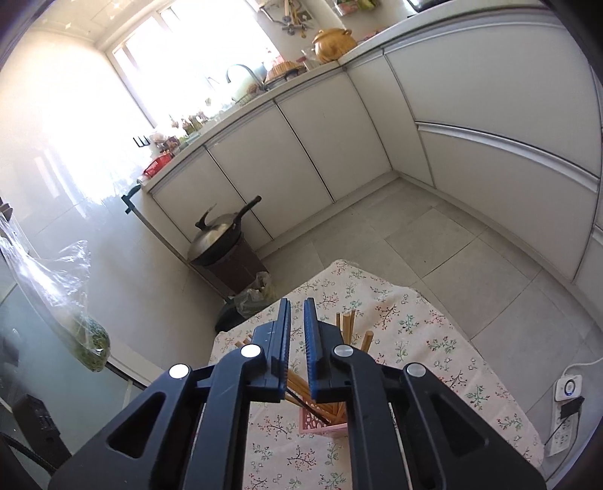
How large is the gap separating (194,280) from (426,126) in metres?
1.240

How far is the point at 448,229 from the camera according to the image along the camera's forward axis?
0.810 metres

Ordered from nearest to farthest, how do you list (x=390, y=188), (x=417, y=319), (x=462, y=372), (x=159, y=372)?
1. (x=462, y=372)
2. (x=417, y=319)
3. (x=159, y=372)
4. (x=390, y=188)

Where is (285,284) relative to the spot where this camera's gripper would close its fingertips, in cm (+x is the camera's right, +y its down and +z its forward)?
(-6.3, 13.7, 99.2)

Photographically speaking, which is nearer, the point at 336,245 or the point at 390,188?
the point at 336,245

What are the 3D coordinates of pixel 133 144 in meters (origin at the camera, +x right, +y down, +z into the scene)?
(-1.013, -0.643, 1.055)

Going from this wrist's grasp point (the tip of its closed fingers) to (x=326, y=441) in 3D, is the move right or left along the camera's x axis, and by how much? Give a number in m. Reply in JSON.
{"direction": "right", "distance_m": 0.047}

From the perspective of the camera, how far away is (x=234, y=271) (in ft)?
3.449

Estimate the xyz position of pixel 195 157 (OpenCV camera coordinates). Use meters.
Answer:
(-0.505, -0.452, 1.009)

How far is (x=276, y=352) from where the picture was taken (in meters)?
0.081

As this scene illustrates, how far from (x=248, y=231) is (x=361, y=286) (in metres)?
0.889

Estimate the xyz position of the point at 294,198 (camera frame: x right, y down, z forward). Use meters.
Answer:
(-0.020, -0.272, 1.222)

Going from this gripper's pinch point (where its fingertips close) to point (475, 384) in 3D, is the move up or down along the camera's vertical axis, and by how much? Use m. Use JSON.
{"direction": "down", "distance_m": 0.171}

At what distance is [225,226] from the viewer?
96.4 cm

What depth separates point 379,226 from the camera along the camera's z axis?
3.501ft

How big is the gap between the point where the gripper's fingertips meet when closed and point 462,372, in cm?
32.9

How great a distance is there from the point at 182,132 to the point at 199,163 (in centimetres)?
66.6

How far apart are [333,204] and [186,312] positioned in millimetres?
948

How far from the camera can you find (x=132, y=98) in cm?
120.0

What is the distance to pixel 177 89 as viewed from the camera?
1268 mm

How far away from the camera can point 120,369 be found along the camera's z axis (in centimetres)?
37.1

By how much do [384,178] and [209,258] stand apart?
1.047 m

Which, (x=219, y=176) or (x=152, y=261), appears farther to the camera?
(x=219, y=176)

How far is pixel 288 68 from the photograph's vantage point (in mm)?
995

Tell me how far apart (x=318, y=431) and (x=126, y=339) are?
24.46 inches

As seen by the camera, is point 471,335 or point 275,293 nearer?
point 471,335

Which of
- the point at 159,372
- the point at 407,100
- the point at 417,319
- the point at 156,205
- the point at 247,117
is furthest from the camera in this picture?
the point at 156,205
